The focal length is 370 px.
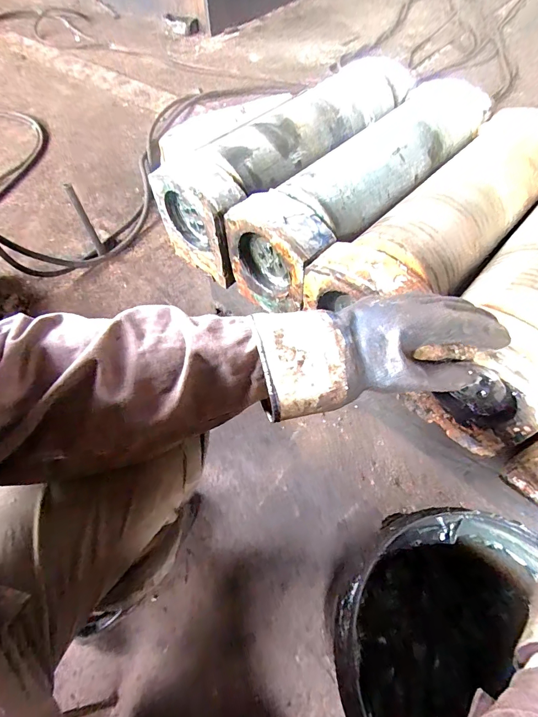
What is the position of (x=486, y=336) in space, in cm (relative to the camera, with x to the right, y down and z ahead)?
(20.7, -2.1, 35.3)

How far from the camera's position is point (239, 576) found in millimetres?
704

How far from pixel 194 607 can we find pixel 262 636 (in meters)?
0.131

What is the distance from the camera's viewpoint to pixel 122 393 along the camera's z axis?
29.9 centimetres

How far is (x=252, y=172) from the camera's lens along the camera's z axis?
1.888 feet

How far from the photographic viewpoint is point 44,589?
33.7cm

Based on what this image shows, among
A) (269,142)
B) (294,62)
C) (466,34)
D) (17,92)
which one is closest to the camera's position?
(269,142)

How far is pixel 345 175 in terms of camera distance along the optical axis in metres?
0.538

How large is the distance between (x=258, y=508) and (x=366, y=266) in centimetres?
54.8

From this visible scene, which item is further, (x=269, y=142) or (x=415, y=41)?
(x=415, y=41)

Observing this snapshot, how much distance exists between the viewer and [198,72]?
4.819 ft

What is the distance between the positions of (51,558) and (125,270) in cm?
89.9

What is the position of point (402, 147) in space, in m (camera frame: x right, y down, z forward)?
(0.209, -0.332, 0.583)

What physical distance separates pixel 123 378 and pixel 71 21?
74.21 inches

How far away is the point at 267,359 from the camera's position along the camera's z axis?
320 mm

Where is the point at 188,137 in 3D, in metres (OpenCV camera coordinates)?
(-0.287, -0.785, 1.319)

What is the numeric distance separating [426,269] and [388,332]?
0.586 feet

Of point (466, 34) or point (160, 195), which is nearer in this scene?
point (160, 195)

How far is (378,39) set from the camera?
1.807 meters

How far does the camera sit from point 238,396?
338 mm

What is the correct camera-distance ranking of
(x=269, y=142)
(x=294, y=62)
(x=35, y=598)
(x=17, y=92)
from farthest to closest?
(x=294, y=62) > (x=17, y=92) > (x=269, y=142) > (x=35, y=598)

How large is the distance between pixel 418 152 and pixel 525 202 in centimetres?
18.3

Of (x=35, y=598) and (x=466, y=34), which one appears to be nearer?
(x=35, y=598)
